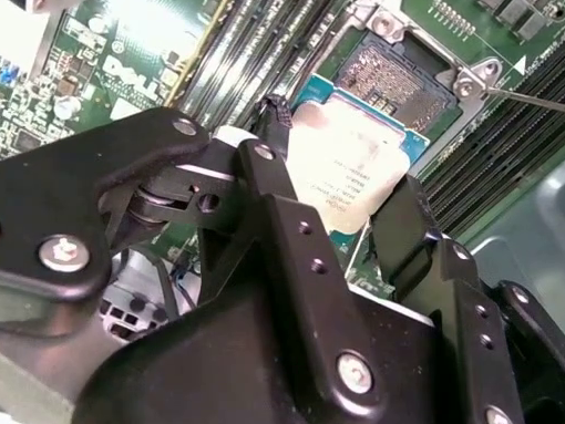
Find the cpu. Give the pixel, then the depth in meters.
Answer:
(346,158), 0.146 meters

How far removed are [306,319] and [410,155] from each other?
0.320 feet

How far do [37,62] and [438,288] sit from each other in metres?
0.194

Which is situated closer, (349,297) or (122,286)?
(349,297)

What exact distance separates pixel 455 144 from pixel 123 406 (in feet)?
0.622

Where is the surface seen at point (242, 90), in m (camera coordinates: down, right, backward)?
(-0.055, -0.018, -0.197)

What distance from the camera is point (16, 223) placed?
6.6cm

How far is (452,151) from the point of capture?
0.678ft

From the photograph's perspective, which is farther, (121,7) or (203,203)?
(121,7)

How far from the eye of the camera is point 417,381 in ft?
0.256

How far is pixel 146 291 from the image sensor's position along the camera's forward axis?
30.3 cm

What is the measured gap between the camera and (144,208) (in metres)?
0.104

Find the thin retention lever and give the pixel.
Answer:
(556, 107)

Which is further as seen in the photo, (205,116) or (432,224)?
(205,116)

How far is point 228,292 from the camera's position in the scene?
0.079 m

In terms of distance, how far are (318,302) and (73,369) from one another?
0.037m

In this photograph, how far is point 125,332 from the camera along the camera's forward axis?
0.300 metres

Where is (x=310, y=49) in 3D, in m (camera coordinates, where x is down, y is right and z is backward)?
(-0.070, 0.012, -0.186)

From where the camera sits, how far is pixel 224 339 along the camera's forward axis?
0.068 metres

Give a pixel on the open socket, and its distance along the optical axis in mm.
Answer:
[396, 69], 185 mm
